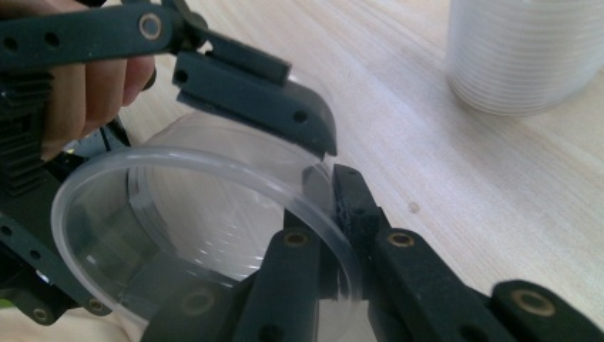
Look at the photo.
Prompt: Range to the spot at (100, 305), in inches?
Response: Approximately 3.4 in.

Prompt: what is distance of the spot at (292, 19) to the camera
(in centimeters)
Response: Approximately 24.8 cm.

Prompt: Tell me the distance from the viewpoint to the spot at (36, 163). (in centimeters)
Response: Approximately 9.6 cm.

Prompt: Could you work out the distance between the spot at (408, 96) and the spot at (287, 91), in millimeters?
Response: Approximately 145 mm.

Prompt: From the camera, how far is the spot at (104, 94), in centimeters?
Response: Approximately 11.6 cm.

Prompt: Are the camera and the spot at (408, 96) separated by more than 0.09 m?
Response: Yes.

